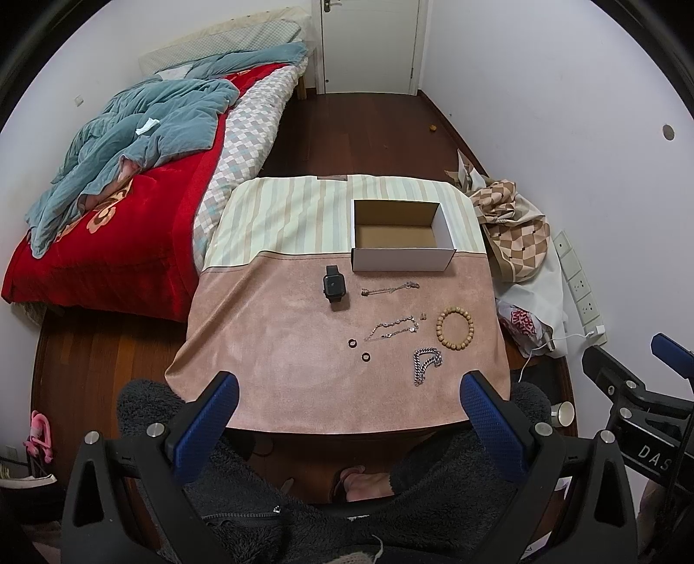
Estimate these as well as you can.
(1) Does the black smartwatch at column 335, row 286 fall at a range of less than 60 centimeters from the camera? (yes/no)
Solution: yes
(2) Does the cloth-covered table at column 277, row 347 fall at a range of less than 18 centimeters from the camera? (yes/no)
Solution: no
(3) Does the empty white cardboard box at column 401, row 259 fall at a range of less than 70 centimeters from the camera? (yes/no)
Solution: yes
(4) Does point column 156, row 291 fall at a range of less than 110 centimeters from the camera? (yes/no)
Solution: yes
